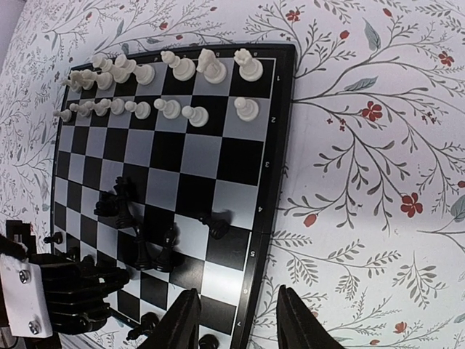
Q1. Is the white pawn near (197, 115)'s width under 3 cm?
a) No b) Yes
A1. b)

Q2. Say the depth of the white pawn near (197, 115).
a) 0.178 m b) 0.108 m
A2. a)

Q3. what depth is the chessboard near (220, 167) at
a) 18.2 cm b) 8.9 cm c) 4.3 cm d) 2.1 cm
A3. a)

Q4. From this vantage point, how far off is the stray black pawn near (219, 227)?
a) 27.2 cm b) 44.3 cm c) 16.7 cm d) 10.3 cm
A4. c)

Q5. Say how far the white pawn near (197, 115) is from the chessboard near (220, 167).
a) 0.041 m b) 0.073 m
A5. a)

